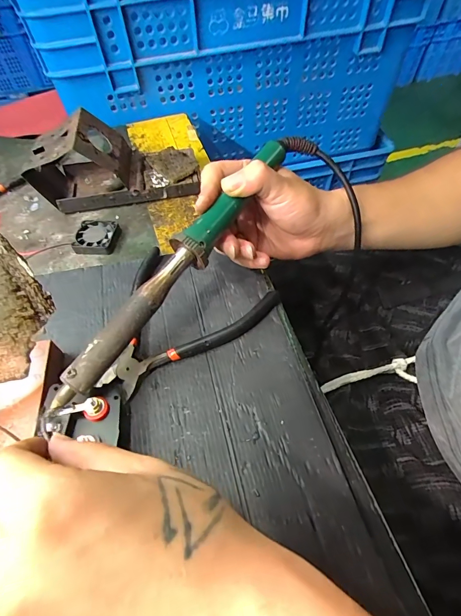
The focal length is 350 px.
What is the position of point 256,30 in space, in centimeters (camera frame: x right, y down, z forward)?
(3.6, -37.6, 46.9)

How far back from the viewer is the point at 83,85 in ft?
1.563

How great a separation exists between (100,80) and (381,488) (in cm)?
59.5

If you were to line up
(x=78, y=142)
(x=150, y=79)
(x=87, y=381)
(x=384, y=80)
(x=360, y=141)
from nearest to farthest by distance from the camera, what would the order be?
(x=87, y=381), (x=78, y=142), (x=150, y=79), (x=384, y=80), (x=360, y=141)

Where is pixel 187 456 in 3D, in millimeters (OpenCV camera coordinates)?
(-29, 100, 233)

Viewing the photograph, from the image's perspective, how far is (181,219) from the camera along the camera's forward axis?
0.380 m

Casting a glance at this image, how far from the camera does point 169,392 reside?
26.1 centimetres

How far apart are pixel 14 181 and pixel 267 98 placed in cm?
39.1

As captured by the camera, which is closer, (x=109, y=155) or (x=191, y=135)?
(x=109, y=155)

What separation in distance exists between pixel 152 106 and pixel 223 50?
0.127 meters

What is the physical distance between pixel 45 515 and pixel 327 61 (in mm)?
639

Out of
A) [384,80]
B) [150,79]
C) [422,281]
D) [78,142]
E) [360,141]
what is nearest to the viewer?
[78,142]

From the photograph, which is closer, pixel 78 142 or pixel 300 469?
pixel 300 469

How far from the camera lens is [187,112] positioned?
1.777 ft

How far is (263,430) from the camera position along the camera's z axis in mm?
240

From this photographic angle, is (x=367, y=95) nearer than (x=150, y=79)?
No

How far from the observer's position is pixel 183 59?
0.478 meters

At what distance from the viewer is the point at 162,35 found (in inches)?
17.77

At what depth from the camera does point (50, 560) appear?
0.341 ft

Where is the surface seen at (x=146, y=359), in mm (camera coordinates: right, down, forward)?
(-65, 40, 268)

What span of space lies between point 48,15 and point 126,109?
132mm

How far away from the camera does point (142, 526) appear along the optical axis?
11.6 centimetres

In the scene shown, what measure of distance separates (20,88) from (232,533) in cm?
195.8
